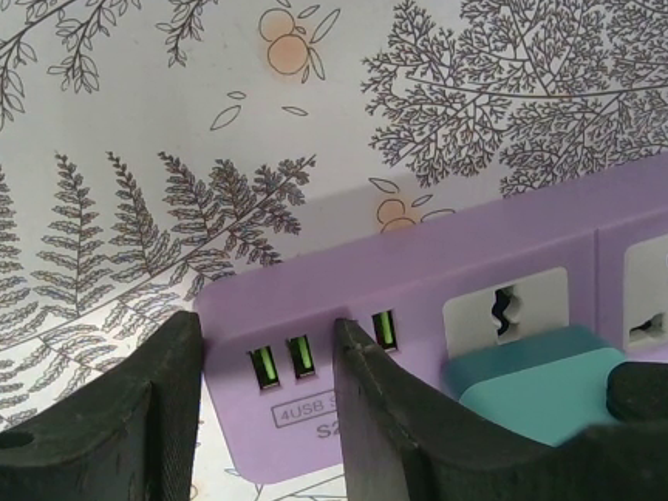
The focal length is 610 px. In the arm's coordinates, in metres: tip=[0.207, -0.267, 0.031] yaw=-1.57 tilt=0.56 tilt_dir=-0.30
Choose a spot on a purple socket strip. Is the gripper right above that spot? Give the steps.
Purple socket strip: pixel (580, 226)
Going straight down, the gripper lands at: (265, 328)
Gap right in the image ≈ 0.080 m
Gap up in the image ≈ 0.022 m
Image right, in the arm's axes = (cos(yaw), sin(yaw)) = (cos(-1.57), sin(-1.57)) = (0.001, -1.000)
Image up, in the arm's axes = (-sin(yaw), cos(yaw)) = (1.000, 0.001)
Move = gap right × image right + gap up × image up = 0.080 × (0.001, -1.000) + 0.022 × (1.000, 0.001) = (0.022, -0.080) m
Goal = tip + move = (0.207, -0.267) + (0.022, -0.080) = (0.229, -0.347) m
Length of the move = √(0.022² + (-0.080)²) = 0.083 m
Lined up (within 0.02 m)? 0.083 ≥ 0.02, so no
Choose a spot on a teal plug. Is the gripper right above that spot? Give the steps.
Teal plug: pixel (538, 385)
Going straight down, the gripper lands at: (265, 328)
Gap right in the image ≈ 0.058 m
Gap up in the image ≈ -0.007 m
Image right, in the arm's axes = (cos(yaw), sin(yaw)) = (cos(-1.57), sin(-1.57)) = (0.001, -1.000)
Image up, in the arm's axes = (-sin(yaw), cos(yaw)) = (1.000, 0.001)
Move = gap right × image right + gap up × image up = 0.058 × (0.001, -1.000) + (-0.007) × (1.000, 0.001) = (-0.007, -0.058) m
Goal = tip + move = (0.207, -0.267) + (-0.007, -0.058) = (0.200, -0.325) m
Length of the move = √((-0.007)² + (-0.058)²) = 0.058 m
Lined up (within 0.02 m)? 0.058 ≥ 0.02, so no
